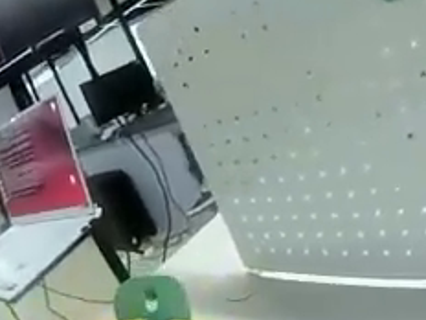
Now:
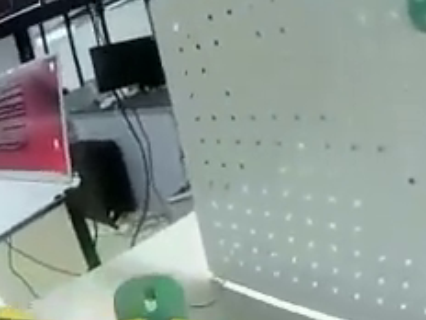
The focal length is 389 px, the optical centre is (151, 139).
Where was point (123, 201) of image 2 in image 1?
[144, 225]
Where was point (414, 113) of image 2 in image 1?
[398, 74]
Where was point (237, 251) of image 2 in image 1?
[267, 239]
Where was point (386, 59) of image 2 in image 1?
[363, 33]
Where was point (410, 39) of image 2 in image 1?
[380, 10]
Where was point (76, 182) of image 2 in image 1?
[98, 213]
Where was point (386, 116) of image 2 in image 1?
[374, 83]
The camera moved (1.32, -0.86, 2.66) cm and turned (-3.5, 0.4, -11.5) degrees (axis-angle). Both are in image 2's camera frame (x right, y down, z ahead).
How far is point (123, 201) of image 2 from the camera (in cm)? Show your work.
Same point in image 1: (144, 225)
Lens distortion: small
Without the rotation = (144, 225) rotated by (3.5, -0.4, 11.5) degrees = (127, 197)
Disparity in x = 127 - 123 = 4 px, too small to triangulate
Depth: about 266.3 cm
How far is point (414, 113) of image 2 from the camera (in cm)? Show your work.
Same point in image 1: (398, 74)
Lens distortion: too large to triangulate
Depth: about 24.2 cm
